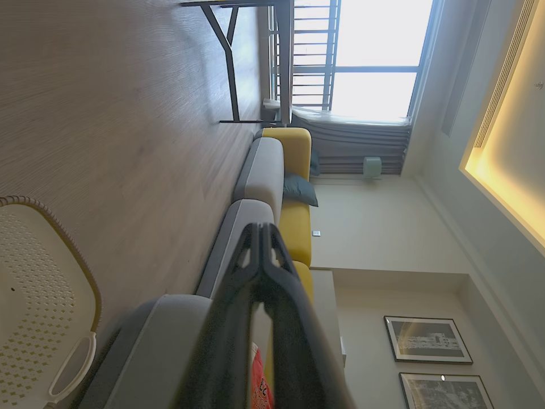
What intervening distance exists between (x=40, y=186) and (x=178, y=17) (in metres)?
0.929

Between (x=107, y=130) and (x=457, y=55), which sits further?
(x=457, y=55)

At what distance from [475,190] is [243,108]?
2.444 m

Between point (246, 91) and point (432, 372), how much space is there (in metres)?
2.788

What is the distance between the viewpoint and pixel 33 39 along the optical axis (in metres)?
0.491

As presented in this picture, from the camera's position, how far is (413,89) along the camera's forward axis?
11.730 feet

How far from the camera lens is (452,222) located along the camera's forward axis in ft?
10.137

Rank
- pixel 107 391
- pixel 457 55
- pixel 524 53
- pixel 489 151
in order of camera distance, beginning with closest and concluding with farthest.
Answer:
pixel 107 391, pixel 524 53, pixel 489 151, pixel 457 55

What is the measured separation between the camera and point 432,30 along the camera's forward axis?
303.0 cm

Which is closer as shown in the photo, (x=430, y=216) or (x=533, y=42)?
(x=533, y=42)

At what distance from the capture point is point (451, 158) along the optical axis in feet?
10.635

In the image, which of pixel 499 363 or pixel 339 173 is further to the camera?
pixel 339 173

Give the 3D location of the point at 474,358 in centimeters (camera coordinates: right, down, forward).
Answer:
(164.4, 126.1, 225.6)

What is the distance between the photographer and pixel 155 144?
0.962m

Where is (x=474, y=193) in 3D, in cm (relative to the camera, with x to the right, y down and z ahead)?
(204.3, -11.4, 280.0)

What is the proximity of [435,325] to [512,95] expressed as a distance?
2.151 metres

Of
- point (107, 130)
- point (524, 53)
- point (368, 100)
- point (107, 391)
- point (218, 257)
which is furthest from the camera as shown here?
point (368, 100)

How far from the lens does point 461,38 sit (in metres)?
2.933

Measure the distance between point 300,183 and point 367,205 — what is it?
1030mm

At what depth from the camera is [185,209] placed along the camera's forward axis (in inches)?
49.09

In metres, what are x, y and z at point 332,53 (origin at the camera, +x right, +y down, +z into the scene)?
(0.747, -1.908, 3.424)

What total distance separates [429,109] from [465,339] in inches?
102.05

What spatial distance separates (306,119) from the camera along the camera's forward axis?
3694mm
